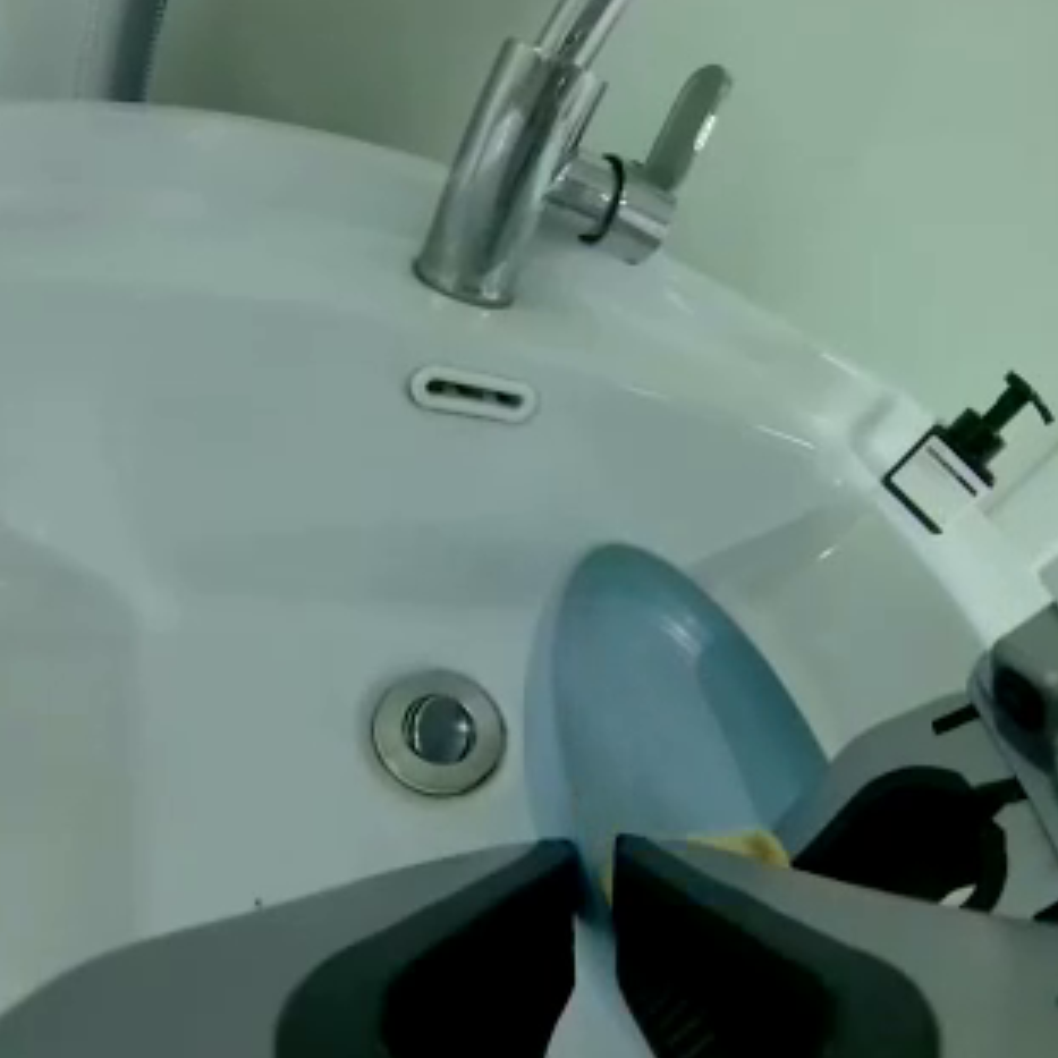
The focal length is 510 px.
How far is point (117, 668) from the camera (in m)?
0.165
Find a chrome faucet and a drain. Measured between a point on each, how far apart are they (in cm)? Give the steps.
Chrome faucet: at (522, 164), depth ≈ 16.8 cm
Drain: at (437, 726), depth ≈ 23.0 cm
Gap across the image ≈ 23.6 cm
Depth gap = 23.0 − 16.8 = 6.2 cm
Straight-line distance = √(gap across the image² + depth gap²) = √(23.6² + 6.2²) = 24.4 cm
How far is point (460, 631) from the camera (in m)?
0.262
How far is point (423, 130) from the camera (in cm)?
27.9
